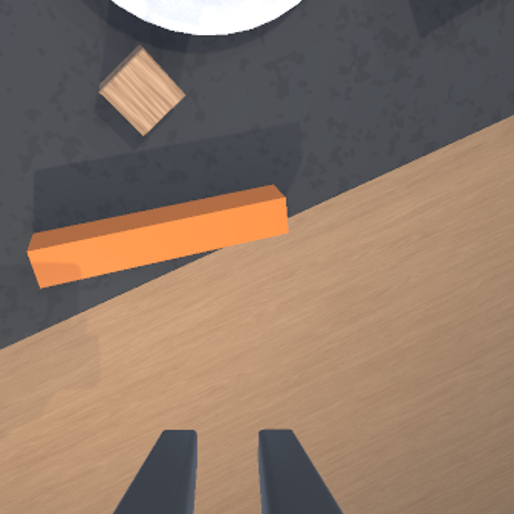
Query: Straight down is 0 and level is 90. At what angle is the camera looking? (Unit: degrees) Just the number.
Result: 32
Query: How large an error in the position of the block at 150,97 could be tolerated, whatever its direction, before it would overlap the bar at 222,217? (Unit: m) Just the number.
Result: 0.048
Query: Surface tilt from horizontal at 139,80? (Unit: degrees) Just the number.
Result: 0
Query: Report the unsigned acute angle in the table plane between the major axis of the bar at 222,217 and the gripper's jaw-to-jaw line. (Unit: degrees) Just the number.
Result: 7
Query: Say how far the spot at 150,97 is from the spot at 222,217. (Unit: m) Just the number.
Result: 0.074
